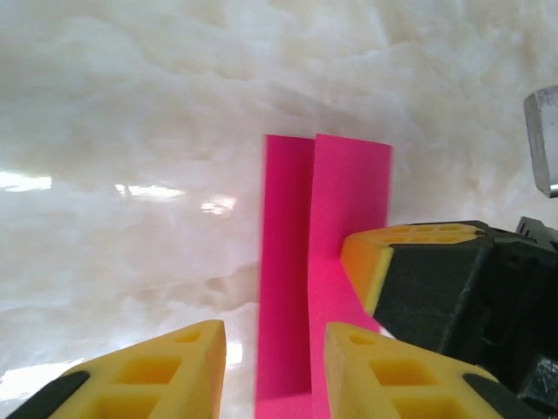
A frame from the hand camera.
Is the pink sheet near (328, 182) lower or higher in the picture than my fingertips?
Higher
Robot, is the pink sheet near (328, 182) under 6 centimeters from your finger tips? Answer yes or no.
No
